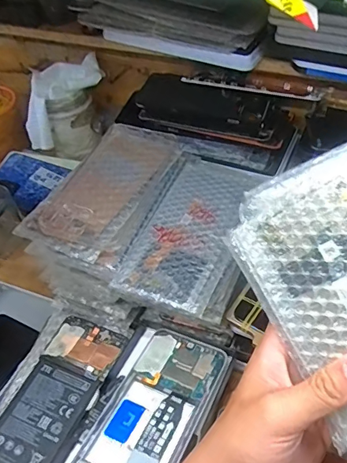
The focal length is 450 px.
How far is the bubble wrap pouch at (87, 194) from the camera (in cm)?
46.0
